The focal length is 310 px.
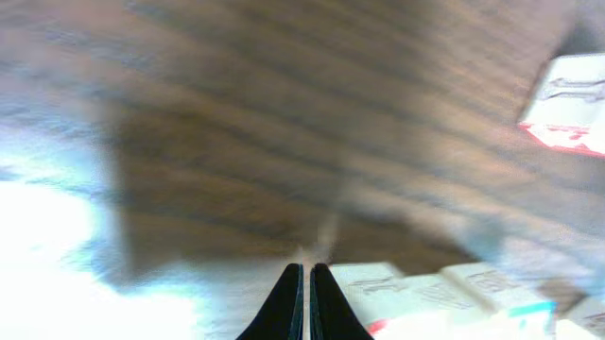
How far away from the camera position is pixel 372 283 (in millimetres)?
108

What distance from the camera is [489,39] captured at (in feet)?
0.374

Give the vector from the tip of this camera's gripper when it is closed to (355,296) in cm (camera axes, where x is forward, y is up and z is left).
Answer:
(0.3, -0.6, -1.7)

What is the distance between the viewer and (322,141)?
9.9cm

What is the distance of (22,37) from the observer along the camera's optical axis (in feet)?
0.213

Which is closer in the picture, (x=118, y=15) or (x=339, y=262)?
(x=118, y=15)

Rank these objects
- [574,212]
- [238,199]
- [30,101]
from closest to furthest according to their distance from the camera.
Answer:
[30,101]
[238,199]
[574,212]

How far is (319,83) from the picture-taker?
9.3cm

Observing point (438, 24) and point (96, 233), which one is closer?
point (96, 233)

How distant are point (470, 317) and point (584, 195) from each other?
121mm

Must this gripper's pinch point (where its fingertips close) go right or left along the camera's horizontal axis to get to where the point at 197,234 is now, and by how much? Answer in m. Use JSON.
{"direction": "left", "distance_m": 0.031}

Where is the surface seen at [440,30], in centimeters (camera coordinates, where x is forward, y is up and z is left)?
(10.5, 4.8, -4.7)

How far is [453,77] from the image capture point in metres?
0.112

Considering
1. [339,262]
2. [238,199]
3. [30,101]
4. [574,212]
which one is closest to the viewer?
[30,101]

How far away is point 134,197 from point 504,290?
0.139 m

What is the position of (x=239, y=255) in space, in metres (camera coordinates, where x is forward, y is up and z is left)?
(0.098, -0.027, 0.021)

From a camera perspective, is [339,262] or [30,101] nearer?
[30,101]

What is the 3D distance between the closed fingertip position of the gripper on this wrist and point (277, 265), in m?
0.012

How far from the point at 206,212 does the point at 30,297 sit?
0.157ft

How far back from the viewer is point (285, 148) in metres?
0.094

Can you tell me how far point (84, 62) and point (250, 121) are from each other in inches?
1.62

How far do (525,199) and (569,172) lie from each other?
0.034m

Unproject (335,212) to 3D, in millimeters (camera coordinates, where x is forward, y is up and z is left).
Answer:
(107, -14, -10)

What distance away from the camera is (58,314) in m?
0.082

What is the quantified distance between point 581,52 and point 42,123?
201 mm

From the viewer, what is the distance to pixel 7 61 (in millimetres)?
65

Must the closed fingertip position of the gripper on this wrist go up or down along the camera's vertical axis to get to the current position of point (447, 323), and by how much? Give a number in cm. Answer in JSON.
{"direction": "down", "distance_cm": 1.8}
